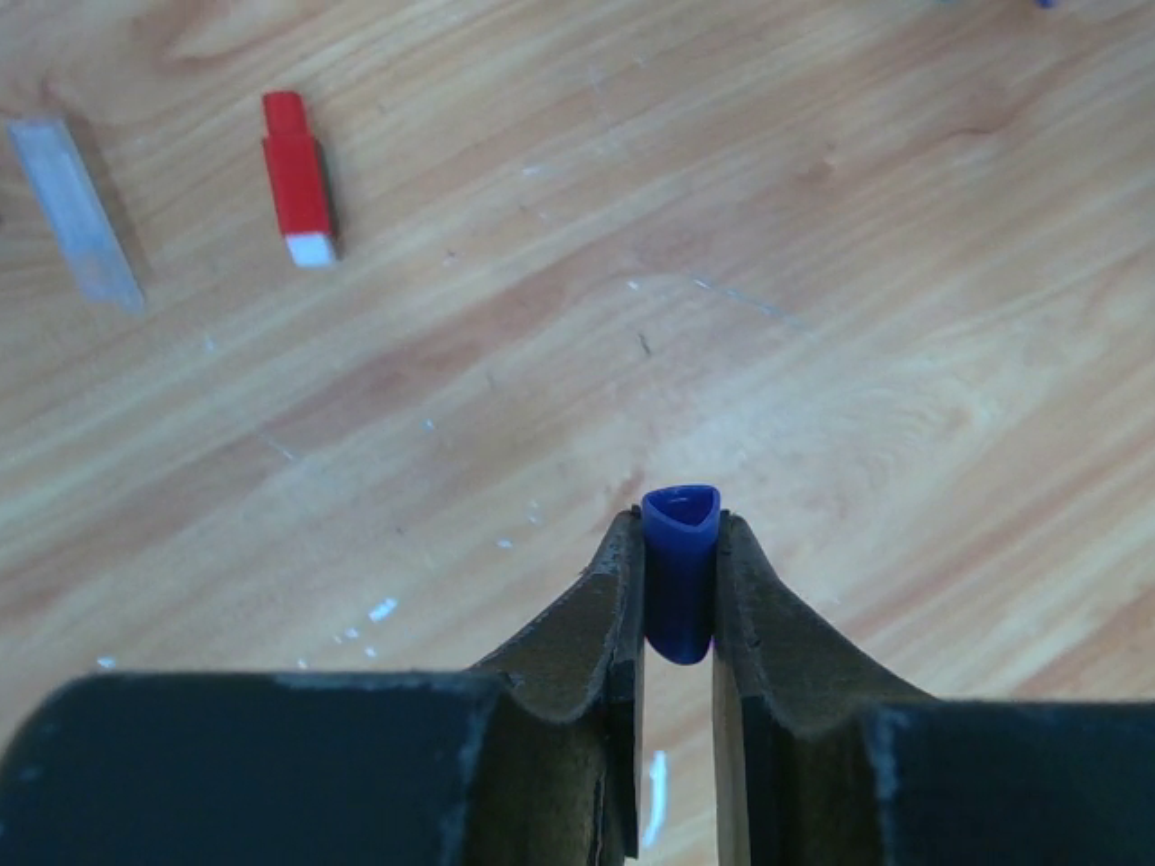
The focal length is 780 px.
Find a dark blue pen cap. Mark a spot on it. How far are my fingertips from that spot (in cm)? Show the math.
Where the fingertips would meet: at (685, 531), depth ≈ 14.9 cm
Dark blue pen cap: at (681, 509), depth ≈ 12.9 cm
Ahead = object depth - fingertip depth = 12.9 - 14.9 = -2.0 cm
Right of the fingertips ≈ 0.0 cm
Down from the fingertips ≈ -0.6 cm
Total distance = sqrt(ahead^2 + right^2 + down^2) = sqrt((-2.0)^2 + 0.0^2 + (-0.6)^2) = 2.1 cm
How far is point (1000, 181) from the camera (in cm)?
24.3
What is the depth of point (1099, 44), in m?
0.243
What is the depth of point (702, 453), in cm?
23.5
